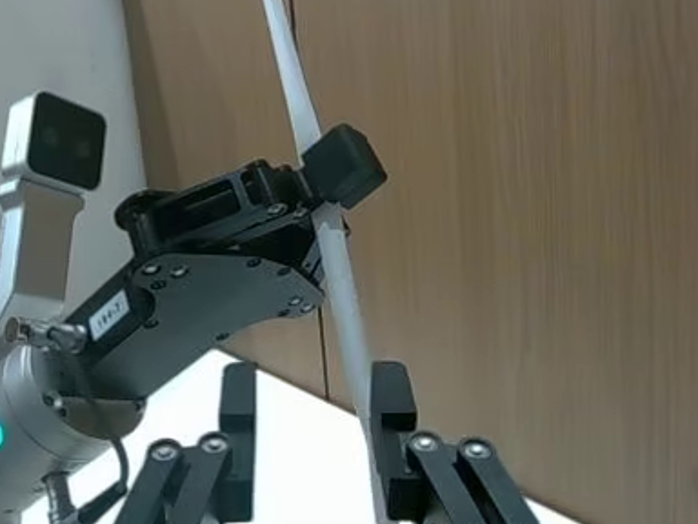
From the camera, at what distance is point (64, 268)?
320mm

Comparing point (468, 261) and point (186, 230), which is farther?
point (468, 261)

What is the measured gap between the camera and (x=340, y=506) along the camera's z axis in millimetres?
562

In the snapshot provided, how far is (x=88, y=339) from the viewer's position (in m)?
0.247

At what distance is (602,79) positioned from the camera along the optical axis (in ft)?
1.443

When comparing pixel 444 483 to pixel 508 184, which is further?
pixel 508 184

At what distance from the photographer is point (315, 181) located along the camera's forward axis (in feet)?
0.725

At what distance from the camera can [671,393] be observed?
46.0 centimetres

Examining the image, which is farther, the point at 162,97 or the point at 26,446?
the point at 162,97

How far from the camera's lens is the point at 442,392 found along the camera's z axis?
0.617 m

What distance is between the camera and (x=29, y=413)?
9.96 inches

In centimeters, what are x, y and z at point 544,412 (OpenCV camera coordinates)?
(14.0, 10.8, 54.0)

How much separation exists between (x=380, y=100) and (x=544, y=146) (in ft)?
0.514

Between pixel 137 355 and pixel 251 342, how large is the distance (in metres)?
0.598

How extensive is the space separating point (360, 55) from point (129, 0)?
0.449m

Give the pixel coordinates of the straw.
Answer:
(339,306)

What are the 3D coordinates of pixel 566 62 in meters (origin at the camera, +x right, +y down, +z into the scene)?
(0.134, -0.124, 0.455)

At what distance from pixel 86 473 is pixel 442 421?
12.84 inches
